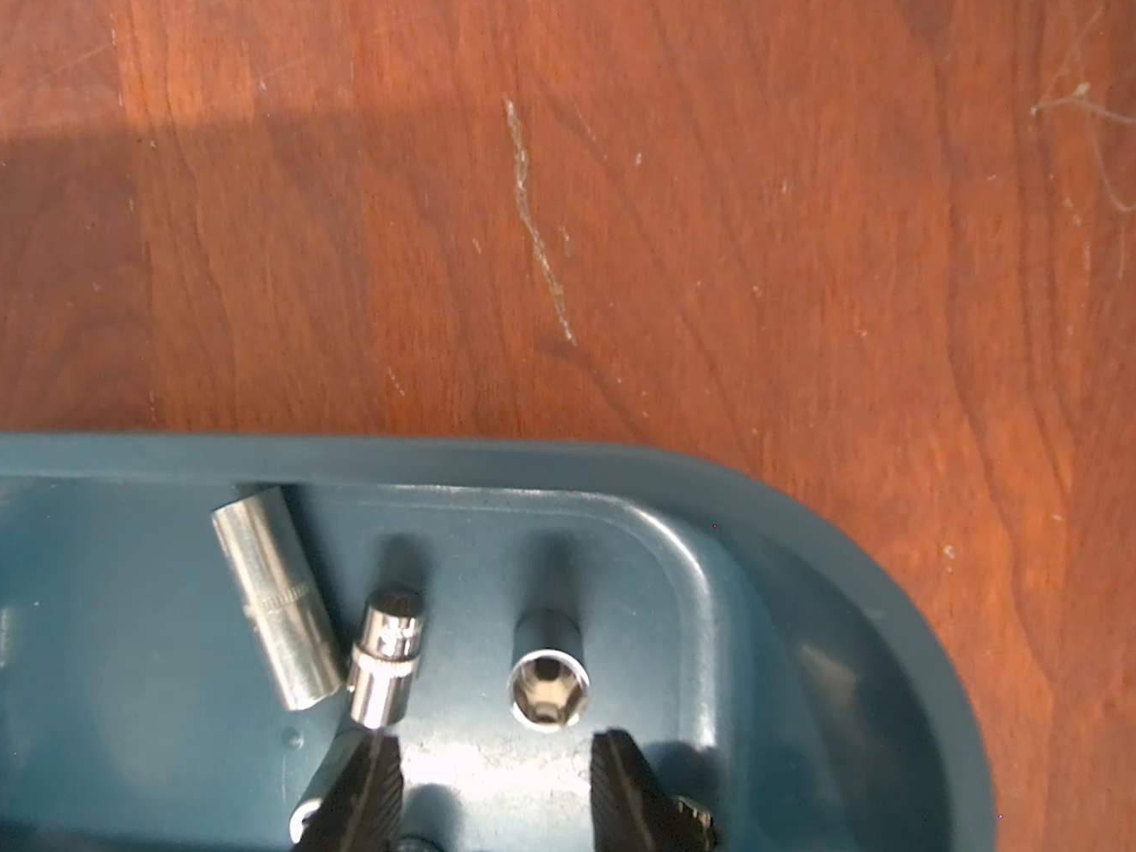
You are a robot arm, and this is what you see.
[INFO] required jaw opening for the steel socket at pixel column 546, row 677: 1.7 cm
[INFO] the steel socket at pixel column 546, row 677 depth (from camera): 13.2 cm
